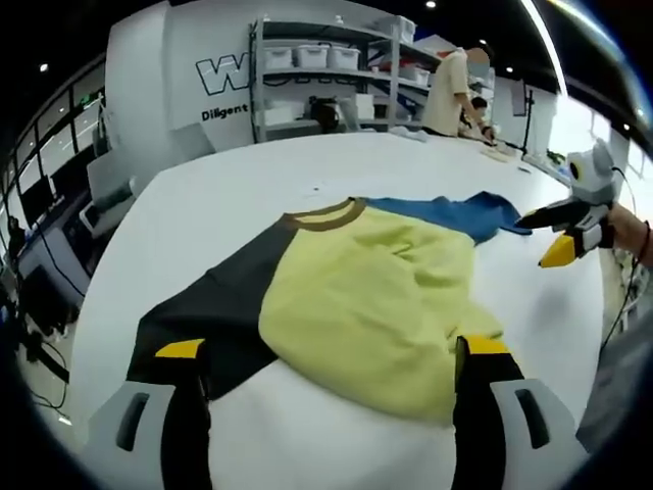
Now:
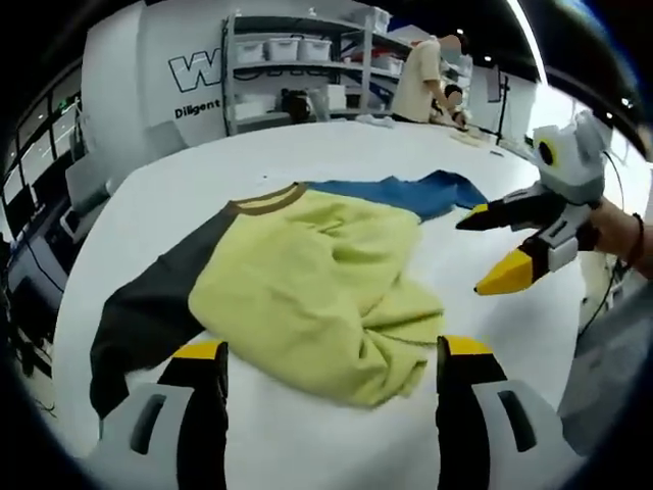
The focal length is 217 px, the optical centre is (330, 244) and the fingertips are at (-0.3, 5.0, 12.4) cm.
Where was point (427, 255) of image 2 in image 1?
[484, 278]
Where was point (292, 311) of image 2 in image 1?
[382, 339]
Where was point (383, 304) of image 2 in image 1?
[459, 328]
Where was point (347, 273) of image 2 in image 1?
[428, 297]
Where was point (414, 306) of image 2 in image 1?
[482, 328]
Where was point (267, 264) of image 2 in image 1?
[349, 287]
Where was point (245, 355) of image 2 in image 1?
[322, 382]
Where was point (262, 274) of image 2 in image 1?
[346, 299]
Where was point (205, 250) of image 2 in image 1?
[265, 267]
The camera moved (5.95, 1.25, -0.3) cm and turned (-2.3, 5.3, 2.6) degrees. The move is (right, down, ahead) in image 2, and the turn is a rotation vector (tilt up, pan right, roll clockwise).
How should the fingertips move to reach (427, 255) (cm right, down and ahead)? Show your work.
Same point in image 1: (484, 278)
Lens distortion: too large to triangulate
Depth by eye ≈ 24.5 cm
Right of the camera ≈ 11.7 cm
Down from the camera ≈ 1.3 cm
Offset = (right, down, depth) - fingertips = (11.7, 1.3, 24.5) - (-0.3, 5.0, 12.4) = (12.0, -3.7, 12.1) cm
Is that point where the fingertips would close? no
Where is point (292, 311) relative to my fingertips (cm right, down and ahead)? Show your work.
Same point in image 1: (382, 339)
Lens distortion: too large to triangulate
Depth by eye ≈ 15.3 cm
Right of the camera ≈ -2.8 cm
Down from the camera ≈ 4.9 cm
Offset = (right, down, depth) - fingertips = (-2.8, 4.9, 15.3) - (-0.3, 5.0, 12.4) = (-2.5, -0.1, 2.9) cm
Is that point where the fingertips would close? no
